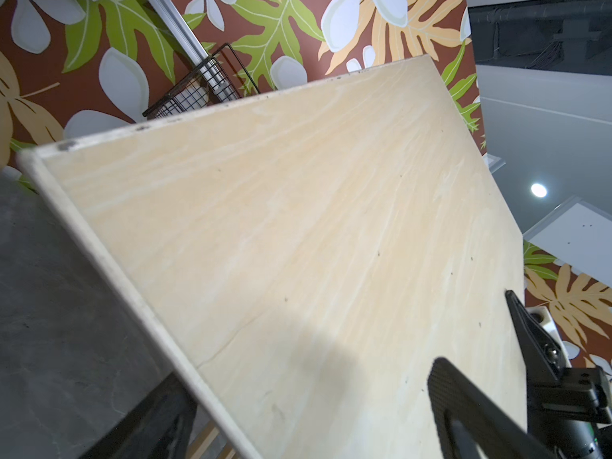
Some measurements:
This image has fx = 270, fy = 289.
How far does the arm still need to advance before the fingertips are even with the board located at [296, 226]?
around 4.0 cm
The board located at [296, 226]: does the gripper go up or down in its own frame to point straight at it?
up
